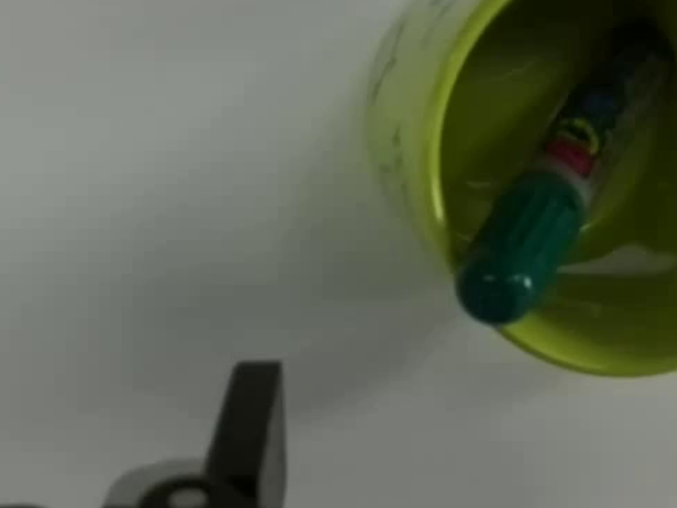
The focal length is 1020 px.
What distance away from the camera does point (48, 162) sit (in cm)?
27.4

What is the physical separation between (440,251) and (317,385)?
11.2 cm

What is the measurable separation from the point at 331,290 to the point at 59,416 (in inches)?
3.31

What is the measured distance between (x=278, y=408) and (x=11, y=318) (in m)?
0.160

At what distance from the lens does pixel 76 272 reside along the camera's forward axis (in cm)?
28.1

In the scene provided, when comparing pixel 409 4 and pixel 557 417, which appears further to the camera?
pixel 557 417

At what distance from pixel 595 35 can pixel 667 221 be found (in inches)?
2.08

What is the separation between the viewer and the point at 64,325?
284mm

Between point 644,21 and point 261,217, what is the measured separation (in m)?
0.113

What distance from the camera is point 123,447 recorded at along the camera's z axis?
293 millimetres

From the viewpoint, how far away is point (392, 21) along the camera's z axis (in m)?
0.274

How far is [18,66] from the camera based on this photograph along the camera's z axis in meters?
0.268

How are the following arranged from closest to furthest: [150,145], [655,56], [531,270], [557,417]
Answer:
[531,270] < [655,56] < [150,145] < [557,417]

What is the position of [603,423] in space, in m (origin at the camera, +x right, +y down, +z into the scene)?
(0.080, 0.051, 0.306)

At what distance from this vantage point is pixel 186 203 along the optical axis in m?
0.280

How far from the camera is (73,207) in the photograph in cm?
27.7

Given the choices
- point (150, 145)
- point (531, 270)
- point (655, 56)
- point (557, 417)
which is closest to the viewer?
point (531, 270)

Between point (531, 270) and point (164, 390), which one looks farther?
point (164, 390)

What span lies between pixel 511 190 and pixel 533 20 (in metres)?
0.089

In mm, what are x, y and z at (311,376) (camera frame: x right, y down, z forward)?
(-7, 35, 294)

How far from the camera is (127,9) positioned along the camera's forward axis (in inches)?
10.53

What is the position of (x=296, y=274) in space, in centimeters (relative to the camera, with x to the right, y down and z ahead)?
(-1.2, 0.6, 28.7)
